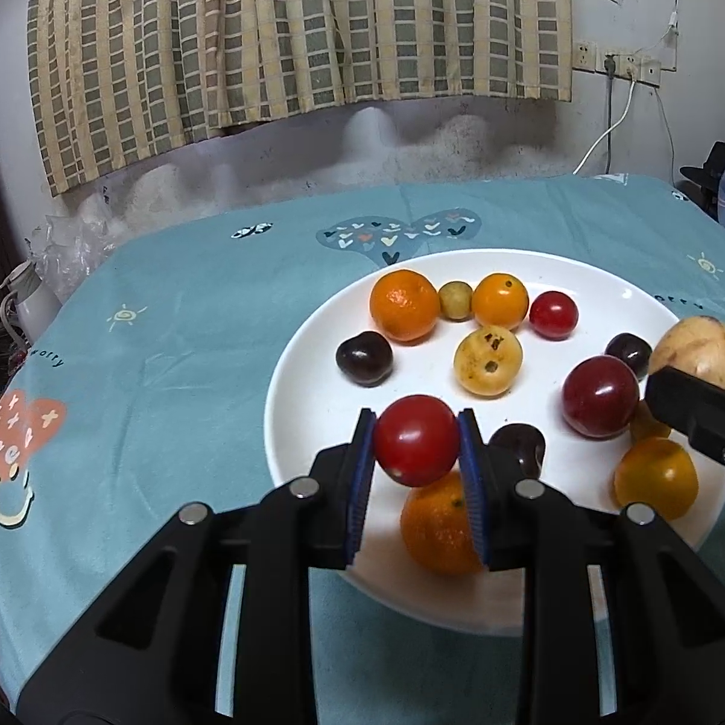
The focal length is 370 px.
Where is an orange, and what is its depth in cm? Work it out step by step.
Location: (403, 301)
Edges: (384, 275), (425, 335)
Apparent size = √((425 − 384)² + (335 − 275)²) = 73 px
Actual size ≈ 4.6 cm
Distance = focal length × actual size ÷ apparent size = 370 × 4.6 ÷ 73 = 23.3 cm
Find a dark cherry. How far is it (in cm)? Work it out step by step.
Location: (366, 358)
Edges: (342, 371), (390, 347)
Apparent size = √((390 − 342)² + (371 − 347)²) = 54 px
Actual size ≈ 3.1 cm
Distance = focal length × actual size ÷ apparent size = 370 × 3.1 ÷ 54 = 21.2 cm
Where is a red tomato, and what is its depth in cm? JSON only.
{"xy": [416, 435], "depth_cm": 10.5}
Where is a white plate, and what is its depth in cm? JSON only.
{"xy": [312, 408], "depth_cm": 19.4}
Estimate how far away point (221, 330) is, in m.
0.267
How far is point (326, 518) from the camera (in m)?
0.072
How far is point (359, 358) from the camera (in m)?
0.207
